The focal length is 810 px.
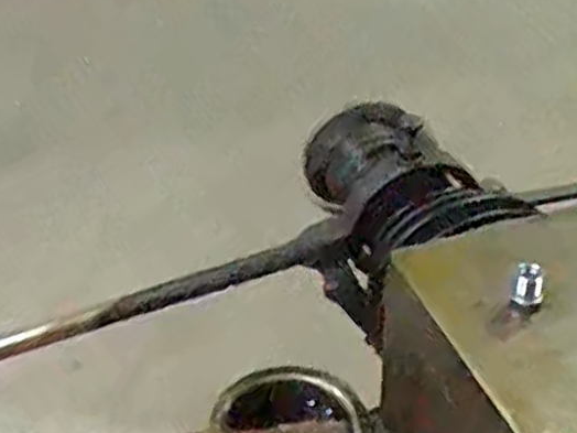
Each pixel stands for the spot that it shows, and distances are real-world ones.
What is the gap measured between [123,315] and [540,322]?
299mm

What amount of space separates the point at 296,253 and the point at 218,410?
7.02 inches

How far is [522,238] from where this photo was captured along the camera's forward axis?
533 millimetres

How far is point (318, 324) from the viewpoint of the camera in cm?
69.7

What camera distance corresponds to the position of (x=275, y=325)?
0.68 m

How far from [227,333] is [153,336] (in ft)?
0.20

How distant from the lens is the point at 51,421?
0.66 m

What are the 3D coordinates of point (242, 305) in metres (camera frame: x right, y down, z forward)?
(-0.037, 0.072, 0.652)

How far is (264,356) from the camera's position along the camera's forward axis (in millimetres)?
702

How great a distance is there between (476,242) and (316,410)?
0.836 ft

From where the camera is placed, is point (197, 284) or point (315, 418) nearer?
point (197, 284)

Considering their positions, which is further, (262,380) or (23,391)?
(262,380)

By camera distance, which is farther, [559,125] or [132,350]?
[559,125]

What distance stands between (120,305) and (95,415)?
134mm

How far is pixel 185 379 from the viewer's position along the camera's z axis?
69.6 cm

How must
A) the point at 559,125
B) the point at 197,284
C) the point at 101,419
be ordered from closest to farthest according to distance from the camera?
the point at 197,284, the point at 101,419, the point at 559,125

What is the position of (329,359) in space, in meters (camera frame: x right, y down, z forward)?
(0.036, 0.127, 0.722)

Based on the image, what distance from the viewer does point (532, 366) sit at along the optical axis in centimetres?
56.5

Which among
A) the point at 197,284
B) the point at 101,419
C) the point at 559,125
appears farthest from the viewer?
the point at 559,125

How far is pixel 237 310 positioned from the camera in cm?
65.4

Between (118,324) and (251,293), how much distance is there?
0.11 m

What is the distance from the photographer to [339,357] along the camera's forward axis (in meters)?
0.73

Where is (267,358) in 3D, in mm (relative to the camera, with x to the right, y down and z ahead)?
(-19, 123, 704)
